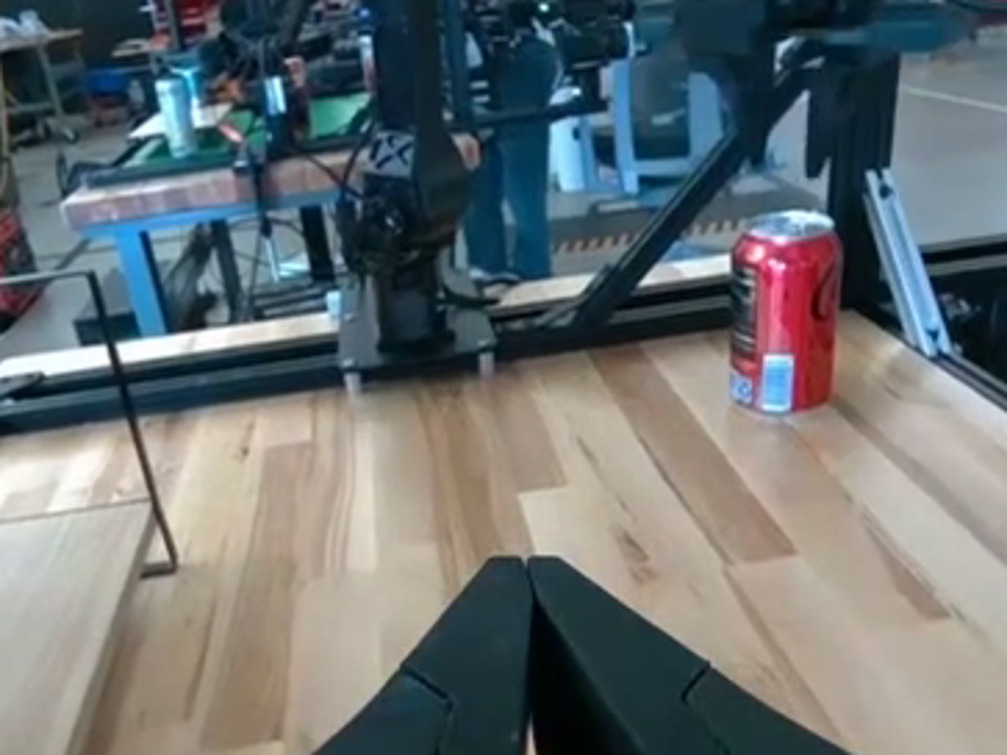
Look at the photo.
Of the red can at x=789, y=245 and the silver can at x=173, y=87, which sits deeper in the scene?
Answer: The silver can.
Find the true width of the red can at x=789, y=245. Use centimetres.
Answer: 6.2 centimetres.
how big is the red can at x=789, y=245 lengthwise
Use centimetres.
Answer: 12.6 centimetres.
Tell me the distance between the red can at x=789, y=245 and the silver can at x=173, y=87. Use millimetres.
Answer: 1727 millimetres.
